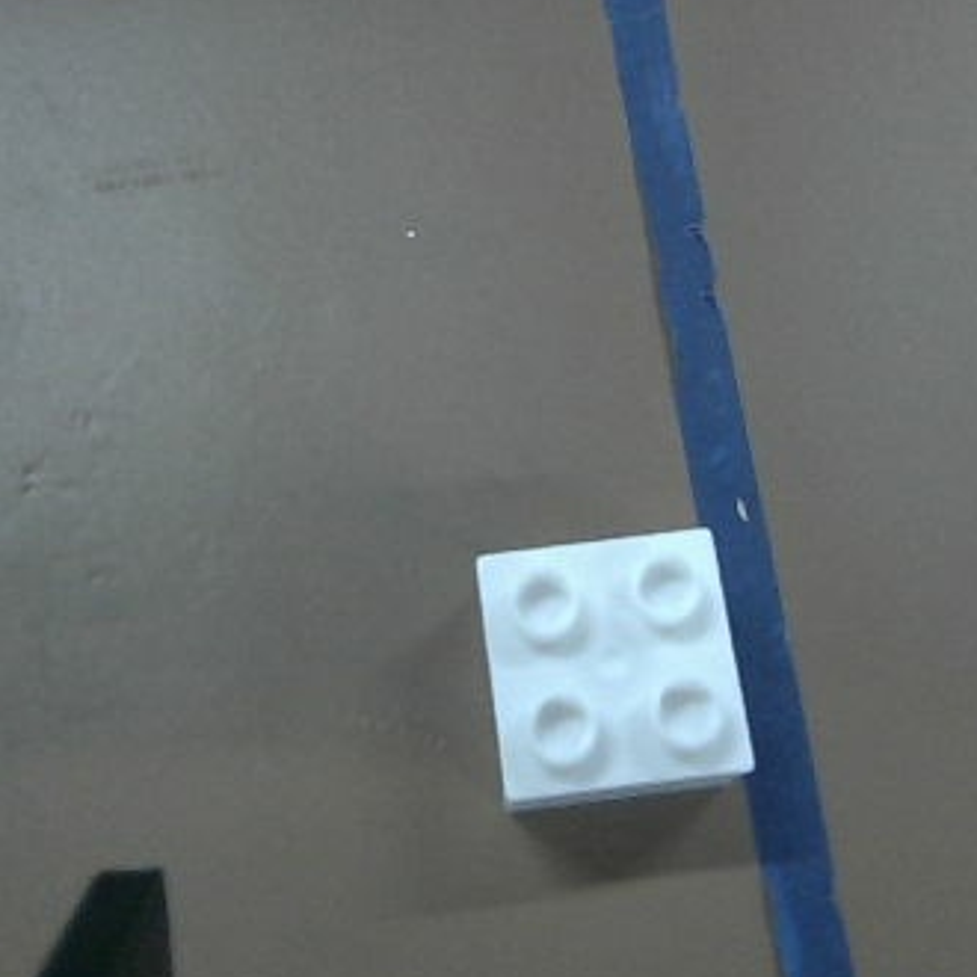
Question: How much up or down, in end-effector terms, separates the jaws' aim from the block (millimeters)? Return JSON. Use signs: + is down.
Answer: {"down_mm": -26}

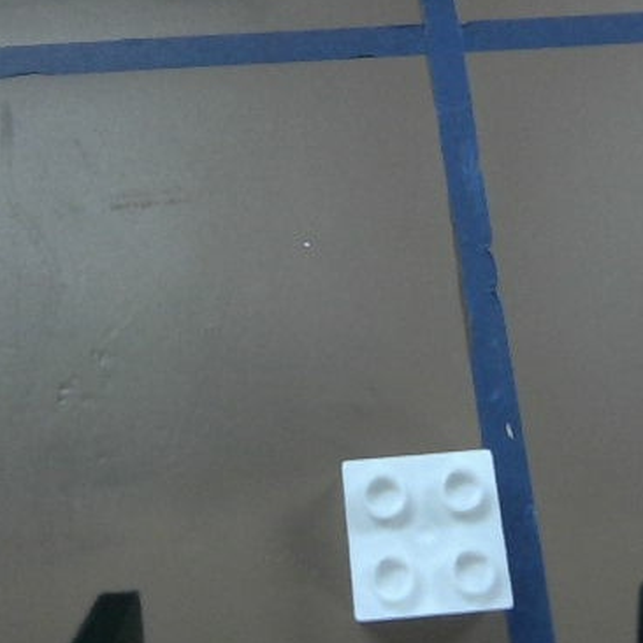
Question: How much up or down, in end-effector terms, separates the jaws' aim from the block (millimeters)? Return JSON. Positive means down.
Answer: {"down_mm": -16}

